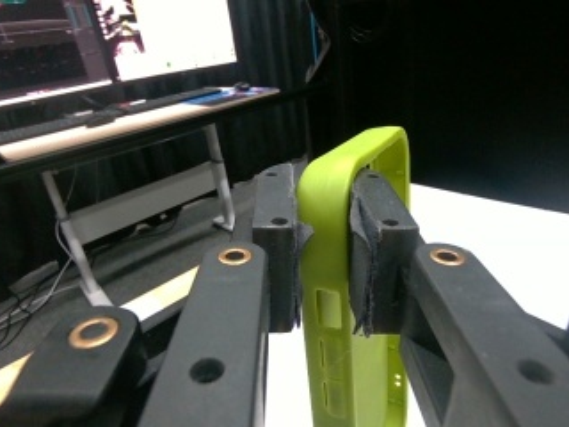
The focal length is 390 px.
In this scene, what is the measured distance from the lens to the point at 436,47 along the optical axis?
1.23 metres

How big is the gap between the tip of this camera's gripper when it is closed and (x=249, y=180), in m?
2.58

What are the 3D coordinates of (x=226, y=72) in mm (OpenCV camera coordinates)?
(-343, -842, 2304)

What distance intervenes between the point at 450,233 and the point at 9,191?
1.92 metres

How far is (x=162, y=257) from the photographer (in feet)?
6.47

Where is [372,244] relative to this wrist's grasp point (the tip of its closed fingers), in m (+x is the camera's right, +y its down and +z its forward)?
(0.007, 0.005, -0.028)

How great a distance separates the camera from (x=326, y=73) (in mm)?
1556

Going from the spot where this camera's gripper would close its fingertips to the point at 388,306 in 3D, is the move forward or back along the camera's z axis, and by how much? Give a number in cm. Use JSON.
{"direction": "back", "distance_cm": 2.5}

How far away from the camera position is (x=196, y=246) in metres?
2.03

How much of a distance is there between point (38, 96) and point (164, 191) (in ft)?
2.11

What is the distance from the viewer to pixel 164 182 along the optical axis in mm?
1896

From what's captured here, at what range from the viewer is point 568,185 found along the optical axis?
3.416 feet

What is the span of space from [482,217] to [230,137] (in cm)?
206.9

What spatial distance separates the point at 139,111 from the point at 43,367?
1603 millimetres

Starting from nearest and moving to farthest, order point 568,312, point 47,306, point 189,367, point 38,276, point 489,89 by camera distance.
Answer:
point 189,367
point 568,312
point 489,89
point 47,306
point 38,276

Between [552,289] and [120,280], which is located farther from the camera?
[120,280]

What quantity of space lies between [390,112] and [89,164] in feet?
4.57

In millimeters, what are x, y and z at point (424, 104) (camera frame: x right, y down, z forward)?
(492, -385, 1347)

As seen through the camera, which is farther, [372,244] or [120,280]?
[120,280]

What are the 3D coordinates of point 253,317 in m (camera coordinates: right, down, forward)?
(-0.005, 0.016, 0.061)

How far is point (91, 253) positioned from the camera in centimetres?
207.9

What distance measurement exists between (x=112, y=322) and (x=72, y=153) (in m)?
1.13

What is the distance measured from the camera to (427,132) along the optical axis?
1.38m

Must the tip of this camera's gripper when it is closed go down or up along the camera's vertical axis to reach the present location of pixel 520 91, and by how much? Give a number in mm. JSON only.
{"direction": "up", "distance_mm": 344}

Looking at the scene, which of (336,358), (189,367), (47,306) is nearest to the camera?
(189,367)

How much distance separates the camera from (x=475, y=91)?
1172 millimetres

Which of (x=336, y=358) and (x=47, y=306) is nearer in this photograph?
(x=336, y=358)
